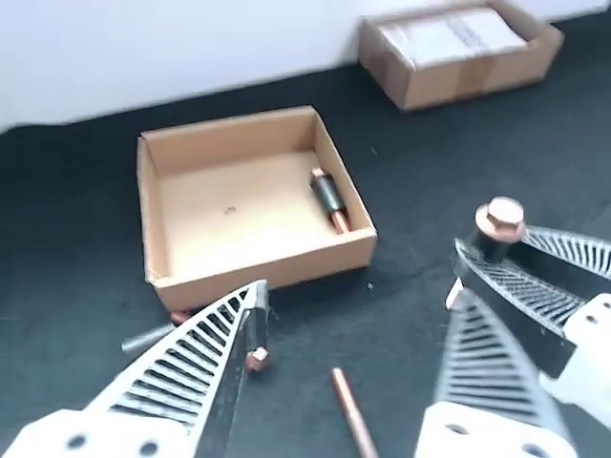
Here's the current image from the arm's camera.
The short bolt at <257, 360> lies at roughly 0.276 m from the camera.
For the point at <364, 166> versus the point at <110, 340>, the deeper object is the point at <364, 166>.
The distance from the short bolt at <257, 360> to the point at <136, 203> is 0.171 m.
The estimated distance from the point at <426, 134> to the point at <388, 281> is 0.182 m.
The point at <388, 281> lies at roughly 0.316 m from the camera.
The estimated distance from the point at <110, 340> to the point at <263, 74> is 0.329 m.
